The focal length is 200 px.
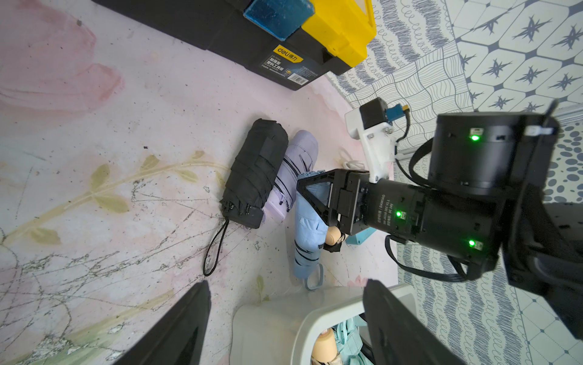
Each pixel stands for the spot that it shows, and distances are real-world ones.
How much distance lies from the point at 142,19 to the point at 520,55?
0.750 meters

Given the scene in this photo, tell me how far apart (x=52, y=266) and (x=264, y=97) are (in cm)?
33.3

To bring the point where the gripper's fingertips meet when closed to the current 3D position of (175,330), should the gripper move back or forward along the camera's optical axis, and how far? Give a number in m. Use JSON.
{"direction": "back", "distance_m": 0.025}

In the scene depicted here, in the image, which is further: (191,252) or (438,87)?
(438,87)

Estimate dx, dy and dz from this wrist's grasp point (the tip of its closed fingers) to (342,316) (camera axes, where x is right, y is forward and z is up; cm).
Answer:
(5.3, 10.2, -7.5)

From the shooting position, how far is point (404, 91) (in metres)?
0.602

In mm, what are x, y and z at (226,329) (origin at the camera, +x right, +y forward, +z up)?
(-77, 263, -183)

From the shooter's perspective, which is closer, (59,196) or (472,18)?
(59,196)

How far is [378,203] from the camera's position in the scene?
0.226 m

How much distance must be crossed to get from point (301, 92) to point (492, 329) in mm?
751

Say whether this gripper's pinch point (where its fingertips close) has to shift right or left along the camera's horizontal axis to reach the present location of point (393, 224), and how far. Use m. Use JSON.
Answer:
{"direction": "right", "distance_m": 0.112}

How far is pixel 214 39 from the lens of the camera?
0.932ft

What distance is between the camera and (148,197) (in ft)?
0.753

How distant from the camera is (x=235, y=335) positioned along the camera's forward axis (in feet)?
0.838

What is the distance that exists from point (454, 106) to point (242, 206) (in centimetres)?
71.2

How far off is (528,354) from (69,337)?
85.5 centimetres

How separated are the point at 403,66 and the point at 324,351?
23.88 inches

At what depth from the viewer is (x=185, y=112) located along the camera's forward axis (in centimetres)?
27.3

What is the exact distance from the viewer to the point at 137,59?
245mm

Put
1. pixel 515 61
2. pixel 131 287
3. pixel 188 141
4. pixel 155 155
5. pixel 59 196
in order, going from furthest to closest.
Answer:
pixel 515 61, pixel 188 141, pixel 155 155, pixel 131 287, pixel 59 196

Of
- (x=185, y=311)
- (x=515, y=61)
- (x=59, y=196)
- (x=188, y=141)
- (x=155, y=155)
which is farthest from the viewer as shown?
(x=515, y=61)

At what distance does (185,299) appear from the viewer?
8.1 centimetres

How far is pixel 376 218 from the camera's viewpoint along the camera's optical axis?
8.97 inches

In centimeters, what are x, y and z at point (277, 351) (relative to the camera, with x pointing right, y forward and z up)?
(-0.8, 18.7, -14.9)

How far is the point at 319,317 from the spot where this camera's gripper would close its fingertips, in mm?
109

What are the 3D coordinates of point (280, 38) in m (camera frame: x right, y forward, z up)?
(-0.009, 0.274, 0.174)
